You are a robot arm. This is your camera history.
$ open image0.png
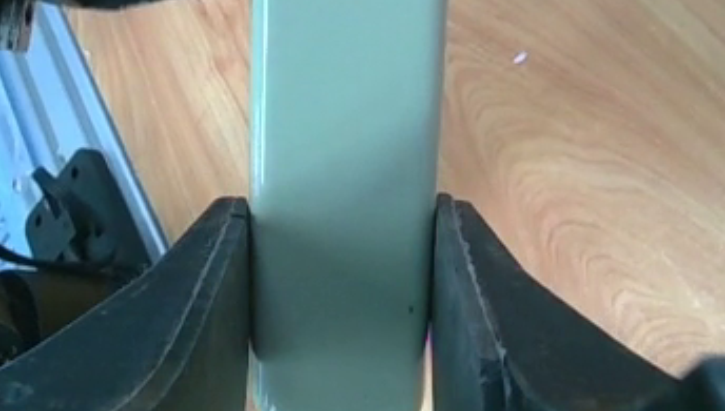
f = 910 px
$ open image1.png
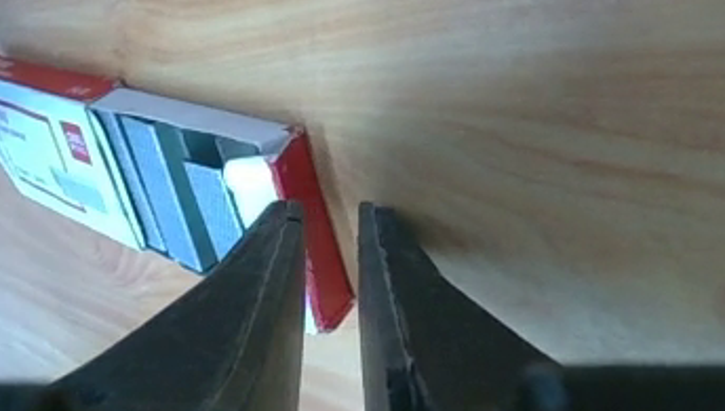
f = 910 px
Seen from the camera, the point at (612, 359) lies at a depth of 12.9cm.
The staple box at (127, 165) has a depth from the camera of 19.0cm.
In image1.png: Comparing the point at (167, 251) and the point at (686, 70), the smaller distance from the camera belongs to the point at (686, 70).
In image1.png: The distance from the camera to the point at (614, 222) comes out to 11.5cm.
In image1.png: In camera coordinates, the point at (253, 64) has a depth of 15.5cm.
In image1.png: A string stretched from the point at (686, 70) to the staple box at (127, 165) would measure 12.6cm.
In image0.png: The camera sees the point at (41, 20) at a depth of 52.6cm.
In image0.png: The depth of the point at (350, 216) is 13.1cm.
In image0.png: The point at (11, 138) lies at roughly 53.4cm from the camera.
